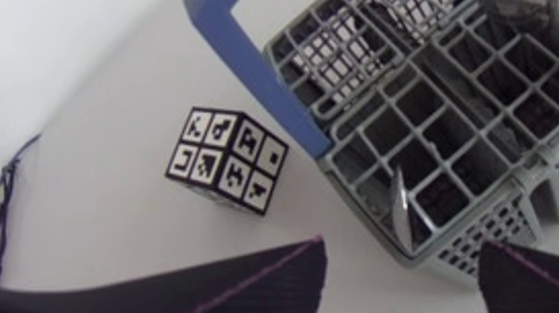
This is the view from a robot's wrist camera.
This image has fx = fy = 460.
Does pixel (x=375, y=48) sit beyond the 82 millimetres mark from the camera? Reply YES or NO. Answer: YES
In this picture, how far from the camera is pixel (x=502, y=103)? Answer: 15.7 centimetres
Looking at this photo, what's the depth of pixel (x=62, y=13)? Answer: 59.0 centimetres
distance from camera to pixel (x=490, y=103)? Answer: 15.8 centimetres
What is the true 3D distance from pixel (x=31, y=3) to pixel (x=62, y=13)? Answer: 5.1 centimetres
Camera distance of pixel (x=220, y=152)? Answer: 32.5 centimetres
